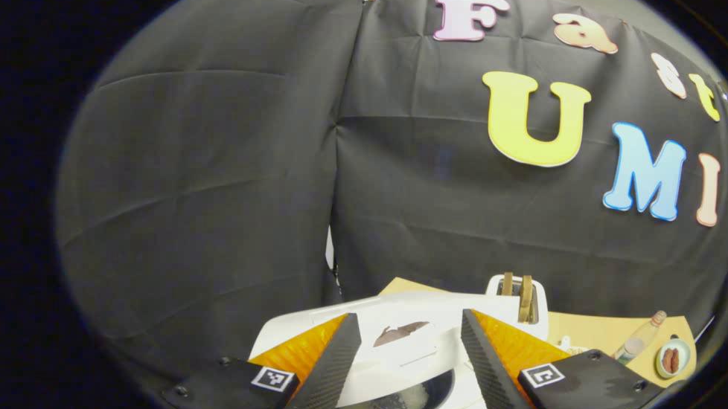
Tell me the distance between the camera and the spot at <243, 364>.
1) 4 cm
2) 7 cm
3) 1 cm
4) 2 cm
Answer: 2
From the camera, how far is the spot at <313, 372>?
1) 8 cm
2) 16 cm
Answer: 1
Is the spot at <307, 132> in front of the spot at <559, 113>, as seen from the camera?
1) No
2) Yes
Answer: 1
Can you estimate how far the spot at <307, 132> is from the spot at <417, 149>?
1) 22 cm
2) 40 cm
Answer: 2
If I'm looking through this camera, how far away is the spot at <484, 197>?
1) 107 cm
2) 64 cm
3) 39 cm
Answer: 2
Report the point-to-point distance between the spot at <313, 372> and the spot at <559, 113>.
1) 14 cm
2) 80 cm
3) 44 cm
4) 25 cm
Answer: 2
